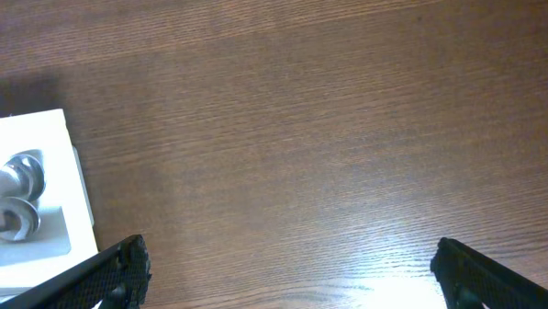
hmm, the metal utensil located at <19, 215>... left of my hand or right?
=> left
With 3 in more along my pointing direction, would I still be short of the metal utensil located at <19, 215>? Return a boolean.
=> true
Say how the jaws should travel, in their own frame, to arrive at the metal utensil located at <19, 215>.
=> left 9.0 in; down 3.5 in; forward 5.0 in
